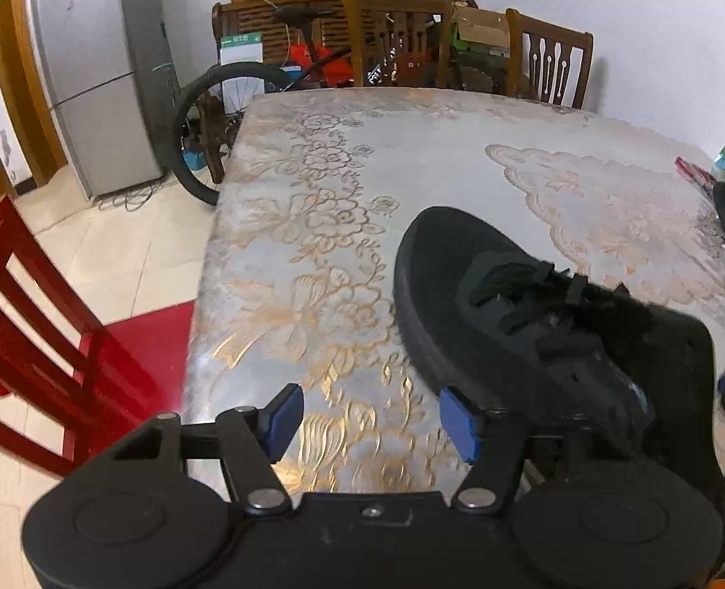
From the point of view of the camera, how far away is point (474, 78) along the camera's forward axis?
142.3 cm

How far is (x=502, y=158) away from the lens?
0.420m

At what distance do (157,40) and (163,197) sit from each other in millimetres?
882

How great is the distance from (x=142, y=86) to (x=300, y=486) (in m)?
1.901

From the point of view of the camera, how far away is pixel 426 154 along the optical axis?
1.354 ft

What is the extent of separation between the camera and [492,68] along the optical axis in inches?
55.10

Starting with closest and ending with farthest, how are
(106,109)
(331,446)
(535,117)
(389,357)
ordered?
(331,446) → (389,357) → (535,117) → (106,109)

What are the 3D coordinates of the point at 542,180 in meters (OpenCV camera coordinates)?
(0.223, -0.145, 0.393)

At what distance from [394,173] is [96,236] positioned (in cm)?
177.1

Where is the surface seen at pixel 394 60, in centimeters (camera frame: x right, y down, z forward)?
(11.2, -87.0, 112.6)

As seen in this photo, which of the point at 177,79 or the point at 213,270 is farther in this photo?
the point at 177,79

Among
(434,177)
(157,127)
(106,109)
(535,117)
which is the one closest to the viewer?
(434,177)

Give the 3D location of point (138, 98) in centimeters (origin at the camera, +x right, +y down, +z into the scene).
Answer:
(-109.1, -96.2, 129.9)

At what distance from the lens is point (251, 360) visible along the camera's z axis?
0.231m

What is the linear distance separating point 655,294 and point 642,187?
0.265m

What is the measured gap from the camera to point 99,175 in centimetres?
152.7

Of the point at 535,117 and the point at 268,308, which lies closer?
the point at 268,308

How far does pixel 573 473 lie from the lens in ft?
0.189

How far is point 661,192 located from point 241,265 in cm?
63.1

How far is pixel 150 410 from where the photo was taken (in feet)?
1.755

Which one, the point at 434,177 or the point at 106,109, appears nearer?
the point at 434,177

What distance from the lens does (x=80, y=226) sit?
4.969 feet

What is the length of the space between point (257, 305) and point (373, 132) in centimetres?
30.8
